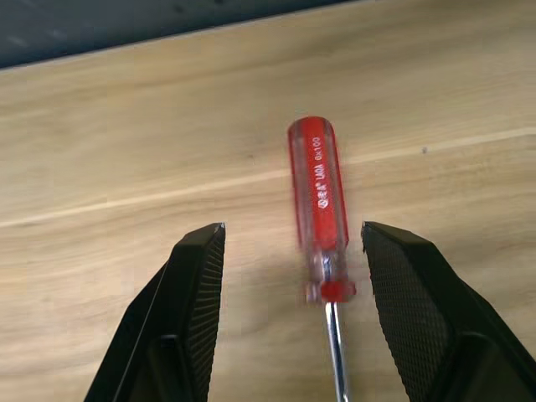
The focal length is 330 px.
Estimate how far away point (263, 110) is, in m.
0.18
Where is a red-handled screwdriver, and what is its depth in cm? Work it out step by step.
Position in the image: (321, 211)
Edge pixels: (306, 262), (345, 257)
Size in pixels = √((345 − 306)² + (262 − 257)²) = 39 px
True size ≈ 1.7 cm
Depth = focal length × true size ÷ size in pixels = 330 × 1.7 ÷ 39 = 14.4 cm
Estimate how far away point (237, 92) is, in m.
0.18
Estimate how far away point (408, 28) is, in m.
0.18
